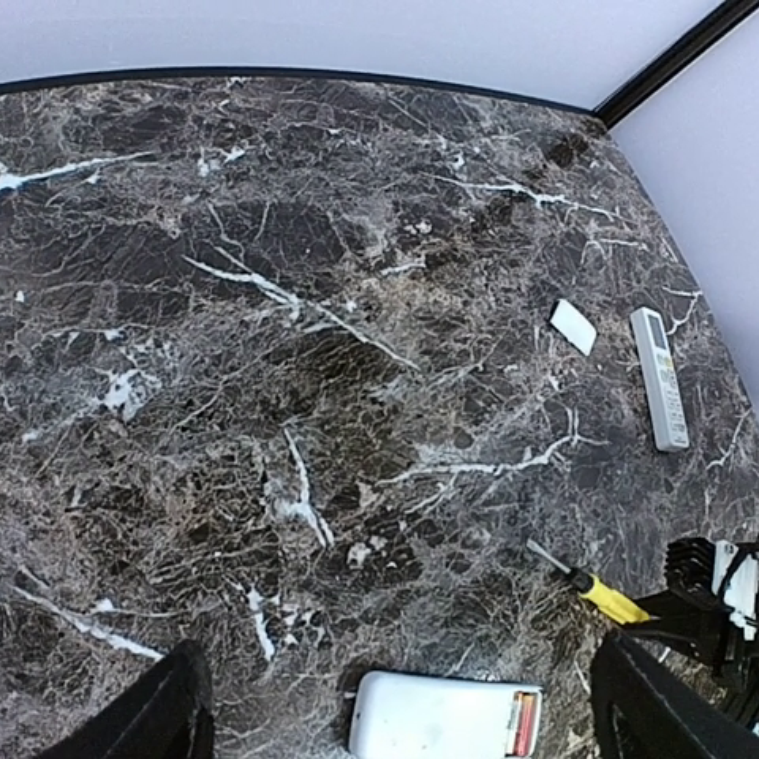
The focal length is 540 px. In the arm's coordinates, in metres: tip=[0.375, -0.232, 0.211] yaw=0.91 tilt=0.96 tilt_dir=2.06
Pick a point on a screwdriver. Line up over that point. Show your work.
Screwdriver: at (611, 598)
Going straight down, the gripper lands at: (210, 628)
Error right in the image ≈ 0.281 m
Error up in the image ≈ 0.012 m
Image right, in the arm's axes = (cos(yaw), sin(yaw)) = (cos(0.91), sin(0.91)) = (0.614, 0.790)
Image up, in the arm's axes = (-sin(yaw), cos(yaw)) = (-0.790, 0.614)
Move = error right × image right + error up × image up = 0.281 × (0.614, 0.790) + 0.012 × (-0.790, 0.614) = (0.163, 0.229) m
Target = tip + move = (0.375, -0.232) + (0.163, 0.229) = (0.538, -0.003) m
Distance to move = √(0.163² + 0.229²) = 0.281 m
Lined up to begin with (within 0.02 m)? 0.281 ≥ 0.02, so no
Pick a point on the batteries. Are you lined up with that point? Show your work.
Batteries: at (524, 726)
Going straight down, the gripper lands at: (210, 628)
Error right in the image ≈ 0.195 m
Error up in the image ≈ -0.070 m
Image right, in the arm's axes = (cos(yaw), sin(yaw)) = (cos(0.91), sin(0.91)) = (0.614, 0.790)
Image up, in the arm's axes = (-sin(yaw), cos(yaw)) = (-0.790, 0.614)
Move = error right × image right + error up × image up = 0.195 × (0.614, 0.790) + (-0.070) × (-0.790, 0.614) = (0.175, 0.111) m
Target = tip + move = (0.375, -0.232) + (0.175, 0.111) = (0.550, -0.121) m
Distance to move = √(0.175² + 0.111²) = 0.207 m
Lined up (within 0.02 m)? 0.207 ≥ 0.02, so no
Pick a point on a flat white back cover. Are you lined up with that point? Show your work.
Flat white back cover: at (574, 328)
Going straight down, the gripper lands at: (210, 628)
Error right in the image ≈ 0.289 m
Error up in the image ≈ 0.246 m
Image right, in the arm's axes = (cos(yaw), sin(yaw)) = (cos(0.91), sin(0.91)) = (0.614, 0.790)
Image up, in the arm's axes = (-sin(yaw), cos(yaw)) = (-0.790, 0.614)
Move = error right × image right + error up × image up = 0.289 × (0.614, 0.790) + 0.246 × (-0.790, 0.614) = (-0.017, 0.379) m
Target = tip + move = (0.375, -0.232) + (-0.017, 0.379) = (0.358, 0.147) m
Distance to move = √((-0.017)² + 0.379²) = 0.379 m
Lined up (within 0.02 m)? 0.379 ≥ 0.02, so no
